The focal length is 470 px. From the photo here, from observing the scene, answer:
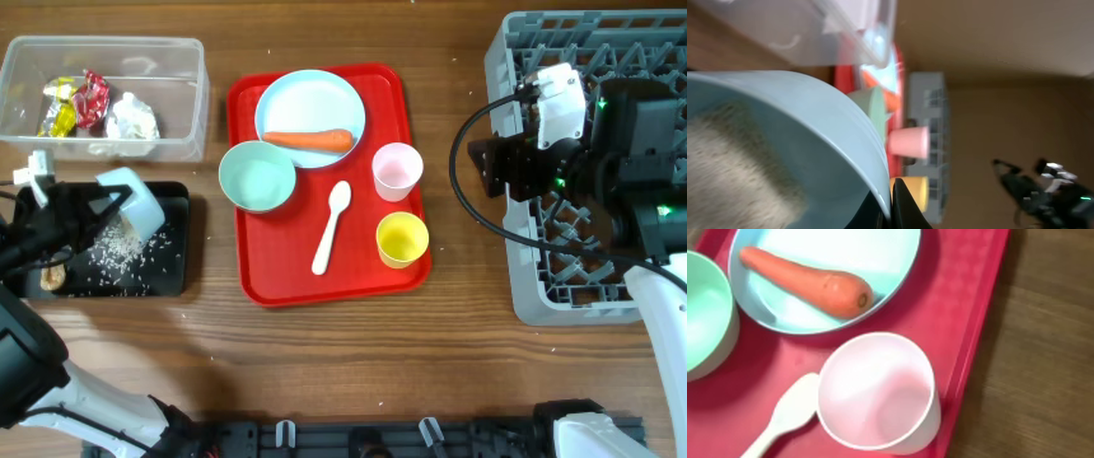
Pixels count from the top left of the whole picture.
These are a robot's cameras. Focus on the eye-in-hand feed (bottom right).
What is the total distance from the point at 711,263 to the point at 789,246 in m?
0.072

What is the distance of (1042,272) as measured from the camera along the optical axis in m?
0.387

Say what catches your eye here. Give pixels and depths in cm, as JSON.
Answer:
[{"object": "carrot", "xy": [807, 280], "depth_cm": 41.0}]

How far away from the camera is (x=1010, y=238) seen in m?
0.408

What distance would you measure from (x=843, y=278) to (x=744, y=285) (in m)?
0.116

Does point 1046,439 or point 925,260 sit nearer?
point 1046,439

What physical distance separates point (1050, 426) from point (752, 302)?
11.21 inches

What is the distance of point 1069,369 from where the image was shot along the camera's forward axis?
350 mm

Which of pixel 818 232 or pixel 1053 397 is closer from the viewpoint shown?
pixel 1053 397

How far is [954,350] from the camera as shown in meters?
0.381

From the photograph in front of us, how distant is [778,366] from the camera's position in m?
0.425

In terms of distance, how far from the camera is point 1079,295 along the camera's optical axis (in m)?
0.369

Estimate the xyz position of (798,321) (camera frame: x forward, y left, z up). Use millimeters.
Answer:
(432, 79, 20)

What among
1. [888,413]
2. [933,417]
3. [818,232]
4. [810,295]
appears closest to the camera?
[933,417]

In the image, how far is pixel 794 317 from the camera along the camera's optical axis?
1.430 feet

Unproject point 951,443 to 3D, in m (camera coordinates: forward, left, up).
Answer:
(0.356, -0.047, -0.076)

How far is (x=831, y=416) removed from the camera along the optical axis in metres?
0.315

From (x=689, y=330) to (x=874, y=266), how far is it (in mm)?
183
